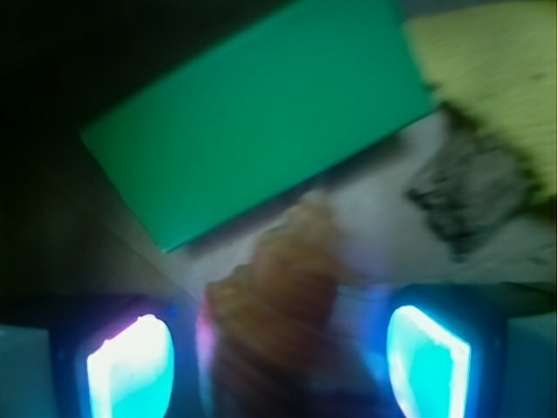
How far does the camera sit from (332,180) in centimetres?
6.9

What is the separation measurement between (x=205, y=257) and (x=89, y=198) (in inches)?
1.41

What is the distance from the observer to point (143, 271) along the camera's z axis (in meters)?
0.07

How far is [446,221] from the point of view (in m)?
0.06

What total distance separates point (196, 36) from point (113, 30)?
0.02 metres

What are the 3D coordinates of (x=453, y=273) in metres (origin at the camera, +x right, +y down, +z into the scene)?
(0.043, 0.014, 0.064)

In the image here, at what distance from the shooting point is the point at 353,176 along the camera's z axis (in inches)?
2.69

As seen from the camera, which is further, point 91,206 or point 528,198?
point 91,206

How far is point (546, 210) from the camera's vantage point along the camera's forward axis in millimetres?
62

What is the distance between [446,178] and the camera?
5.9 centimetres

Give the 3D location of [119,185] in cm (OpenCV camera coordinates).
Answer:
(-2.7, -0.5, 5.2)

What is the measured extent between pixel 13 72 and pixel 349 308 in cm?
10.2

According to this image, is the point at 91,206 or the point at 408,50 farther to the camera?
the point at 91,206

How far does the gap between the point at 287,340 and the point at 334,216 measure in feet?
0.10

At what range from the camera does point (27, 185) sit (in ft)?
0.25

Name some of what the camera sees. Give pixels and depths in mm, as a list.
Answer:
- shell [275,297]: 68 mm

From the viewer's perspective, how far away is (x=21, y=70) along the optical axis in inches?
2.64
